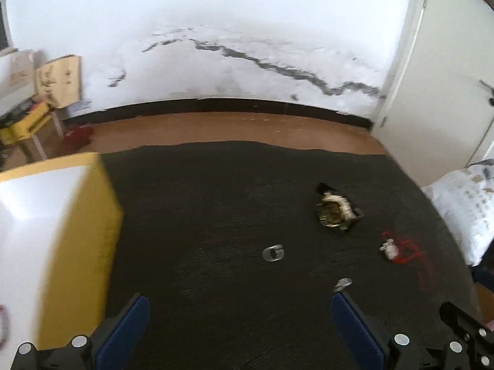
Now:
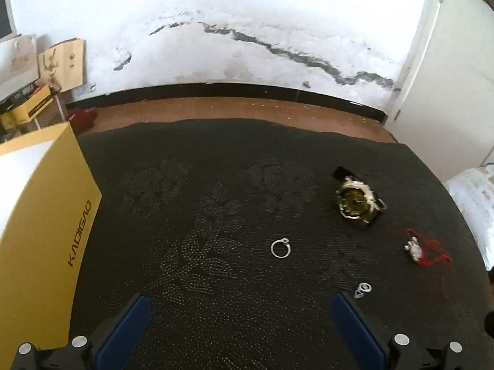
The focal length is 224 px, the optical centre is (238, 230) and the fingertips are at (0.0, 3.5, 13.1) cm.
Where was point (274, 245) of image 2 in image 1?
[266, 251]
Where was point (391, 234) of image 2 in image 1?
[368, 237]
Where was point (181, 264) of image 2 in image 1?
[190, 269]
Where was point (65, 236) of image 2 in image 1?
[94, 252]
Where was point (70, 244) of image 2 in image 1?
[98, 258]
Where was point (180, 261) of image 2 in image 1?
[188, 267]
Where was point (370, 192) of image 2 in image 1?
[347, 203]
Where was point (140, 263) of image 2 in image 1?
[156, 270]
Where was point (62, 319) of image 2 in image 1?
[88, 328]
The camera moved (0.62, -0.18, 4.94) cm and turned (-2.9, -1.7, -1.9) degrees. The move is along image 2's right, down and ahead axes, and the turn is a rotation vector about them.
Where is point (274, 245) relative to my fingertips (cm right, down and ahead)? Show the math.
Match in image 1: (266, 251)
Lens distortion: small
Corrected for the turn = (266, 251) rotated by (2.9, 1.7, 1.9) degrees = (272, 241)
Disparity in y = 241 - 245 = -4 px, too small to triangulate
Depth ≈ 22.3 cm
Right of the camera = (x - centre x) · depth / focal length = (274 - 238) · 22.3 / 224 = 3.6 cm
Down from the camera = (y - centre y) · depth / focal length = (245 - 230) · 22.3 / 224 = 1.5 cm
Offset = (right, down, depth) - fingertips = (3.6, 1.5, 22.3) - (0.0, 3.5, 13.1) = (3.6, -2.0, 9.2) cm
Is that point where the fingertips would close? no
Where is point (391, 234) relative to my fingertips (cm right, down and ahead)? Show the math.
Match in image 1: (368, 237)
Lens distortion: too large to triangulate
Depth ≈ 24.8 cm
Right of the camera ≈ 20.5 cm
Down from the camera ≈ 0.5 cm
Offset = (right, down, depth) - fingertips = (20.5, 0.5, 24.8) - (0.0, 3.5, 13.1) = (20.5, -3.0, 11.7) cm
Is that point where the fingertips would close? no
